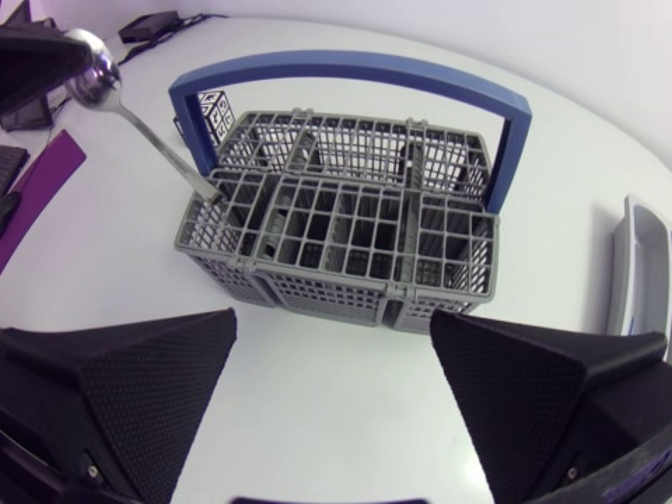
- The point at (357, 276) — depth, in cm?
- Estimated at 19.1 cm.
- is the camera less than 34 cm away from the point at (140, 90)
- No.
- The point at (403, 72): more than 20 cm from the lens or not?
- No.
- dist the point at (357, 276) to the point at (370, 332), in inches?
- roughly 4.6 in
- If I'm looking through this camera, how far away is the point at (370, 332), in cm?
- The camera is 29.0 cm from the point at (370, 332).
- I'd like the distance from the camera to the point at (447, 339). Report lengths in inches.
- Roughly 3.6 in from the viewpoint.
